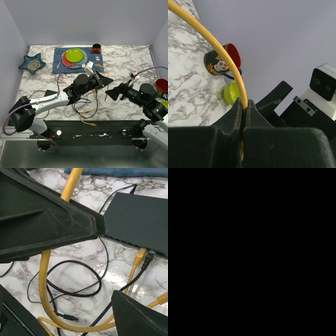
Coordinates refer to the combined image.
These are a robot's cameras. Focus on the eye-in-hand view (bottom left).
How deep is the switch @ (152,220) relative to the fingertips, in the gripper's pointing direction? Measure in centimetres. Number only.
22.4
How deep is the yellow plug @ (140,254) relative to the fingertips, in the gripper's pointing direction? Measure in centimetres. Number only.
17.5
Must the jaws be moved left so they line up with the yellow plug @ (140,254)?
no
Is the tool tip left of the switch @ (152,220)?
yes
